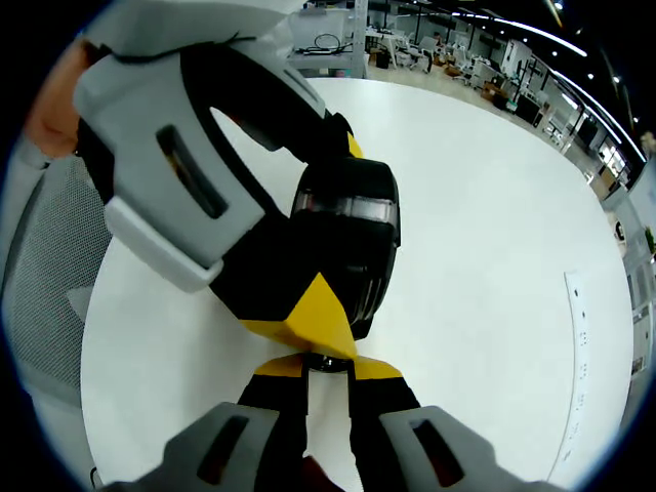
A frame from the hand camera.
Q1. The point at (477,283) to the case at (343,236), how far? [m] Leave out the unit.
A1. 0.135

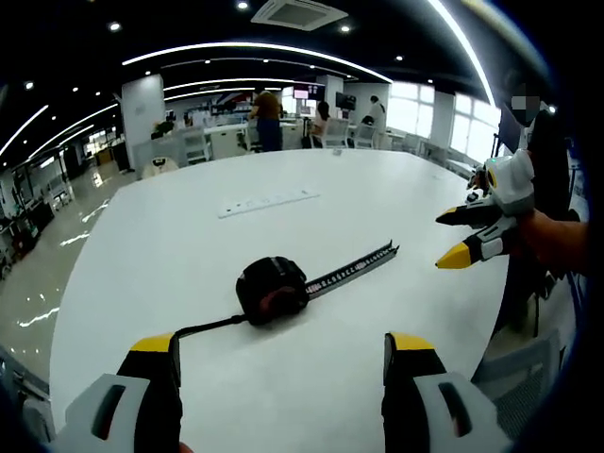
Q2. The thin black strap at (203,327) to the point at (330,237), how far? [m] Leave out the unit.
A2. 0.292

